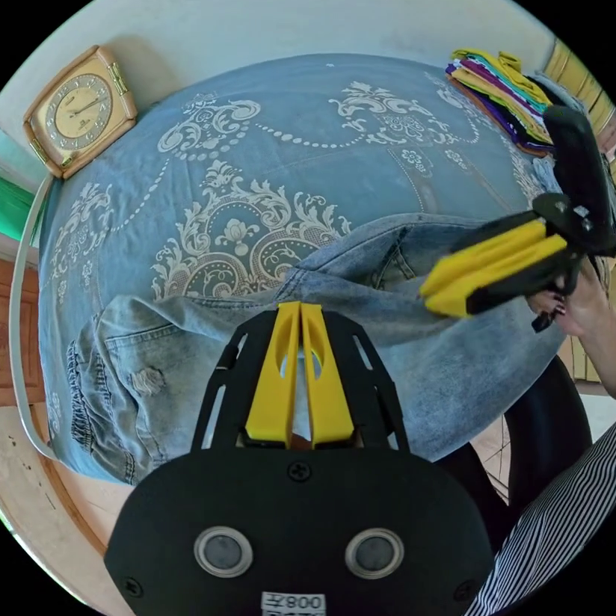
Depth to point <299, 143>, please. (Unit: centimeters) 37.5 centimeters
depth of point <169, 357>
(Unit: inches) 10.6 inches
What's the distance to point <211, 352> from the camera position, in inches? 11.4 inches
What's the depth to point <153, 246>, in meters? 0.341 meters
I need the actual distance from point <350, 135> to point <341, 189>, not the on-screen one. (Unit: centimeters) 17.7 centimeters
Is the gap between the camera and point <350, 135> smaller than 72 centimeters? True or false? true
